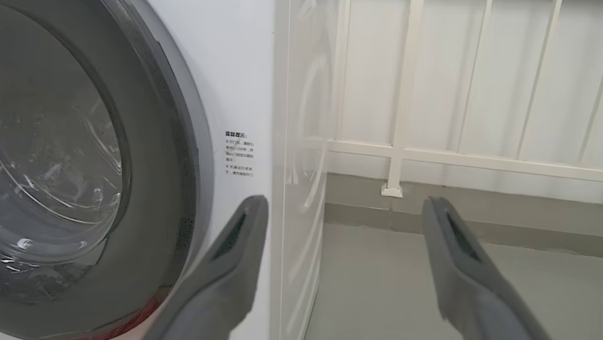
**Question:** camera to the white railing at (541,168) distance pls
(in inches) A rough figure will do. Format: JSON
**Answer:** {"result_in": 45}

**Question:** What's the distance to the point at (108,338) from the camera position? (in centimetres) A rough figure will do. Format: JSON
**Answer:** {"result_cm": 47}

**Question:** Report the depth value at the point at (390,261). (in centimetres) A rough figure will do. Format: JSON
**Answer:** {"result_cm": 103}

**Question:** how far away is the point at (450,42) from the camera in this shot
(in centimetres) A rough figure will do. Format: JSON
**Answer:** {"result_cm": 118}

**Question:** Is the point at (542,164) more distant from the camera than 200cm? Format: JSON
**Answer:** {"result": false}

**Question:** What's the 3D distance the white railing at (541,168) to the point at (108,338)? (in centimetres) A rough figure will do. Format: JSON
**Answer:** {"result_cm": 118}

